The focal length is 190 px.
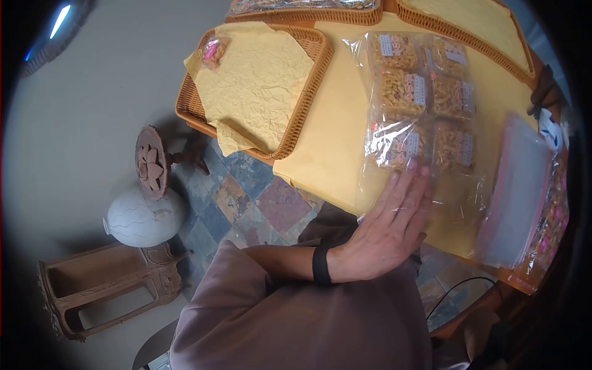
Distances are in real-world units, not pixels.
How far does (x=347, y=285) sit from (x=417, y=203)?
6.45 inches

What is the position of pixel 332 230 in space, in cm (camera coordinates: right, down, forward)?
(10.0, 12.4, 43.7)

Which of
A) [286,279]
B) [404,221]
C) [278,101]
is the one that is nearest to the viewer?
[404,221]

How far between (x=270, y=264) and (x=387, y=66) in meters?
0.361

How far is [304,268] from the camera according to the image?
0.913 ft

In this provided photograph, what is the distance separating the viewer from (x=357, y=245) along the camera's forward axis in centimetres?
22.8

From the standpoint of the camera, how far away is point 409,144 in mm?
209

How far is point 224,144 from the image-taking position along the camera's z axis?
32.8 cm

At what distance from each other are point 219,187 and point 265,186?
0.429 metres

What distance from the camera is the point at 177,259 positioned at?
1.438 metres

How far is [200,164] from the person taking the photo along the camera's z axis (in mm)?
1427

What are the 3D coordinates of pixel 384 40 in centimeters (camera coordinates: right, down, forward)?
(13.6, -20.2, 19.5)

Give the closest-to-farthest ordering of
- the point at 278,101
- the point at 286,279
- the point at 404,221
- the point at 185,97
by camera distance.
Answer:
the point at 404,221 < the point at 286,279 < the point at 278,101 < the point at 185,97

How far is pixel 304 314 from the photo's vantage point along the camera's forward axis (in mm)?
192

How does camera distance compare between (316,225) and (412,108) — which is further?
(316,225)

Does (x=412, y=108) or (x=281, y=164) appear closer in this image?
(x=412, y=108)

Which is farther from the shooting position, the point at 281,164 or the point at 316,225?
the point at 316,225

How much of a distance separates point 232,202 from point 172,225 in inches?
23.98

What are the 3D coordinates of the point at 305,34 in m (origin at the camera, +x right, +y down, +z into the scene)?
(0.027, -0.270, 0.276)

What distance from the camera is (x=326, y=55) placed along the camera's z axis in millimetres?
273

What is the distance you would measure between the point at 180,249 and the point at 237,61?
73.65 inches

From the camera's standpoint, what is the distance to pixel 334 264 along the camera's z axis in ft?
0.785

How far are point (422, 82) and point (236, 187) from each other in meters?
1.297
